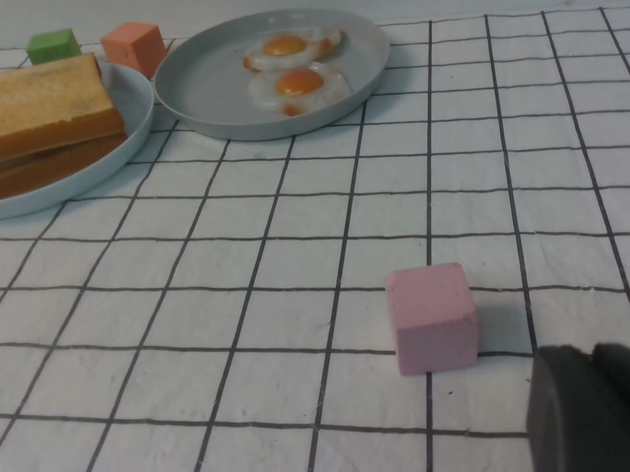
Input: How far from the camera would you say the pink cube @ (433,317) is in centimetres? No need to be exact. Tell me briefly.
Output: The pink cube @ (433,317) sits about 24 cm away.
Input: If I'm looking through this camera, how far away is point (457,86) in centimetres? No need to be exact. Tell me briefly.
Output: Its depth is about 44 cm.
Input: Give the depth of point (489,408) relative to the camera. (in centimetres) No need to be exact. Tell me briefly.
Output: Approximately 25 cm.
Input: I wonder if point (136,217) is further away from the camera than point (167,98). Write 1 for yes and 0 for no.
Output: 0
Input: how far away is point (379,454) from the camera in this shot
(in centimetres) No need to be exact. Tell me briefly.
Output: I'd estimate 24 cm.
Input: What is the depth value of point (460,367) in centimetres? No need to be exact. Tell me briefly.
Output: Looks like 26 cm.
Input: How much distance separates the camera from point (356,133) in centimetres? No need to be exact. Tell me briefly.
Output: About 42 cm from the camera.
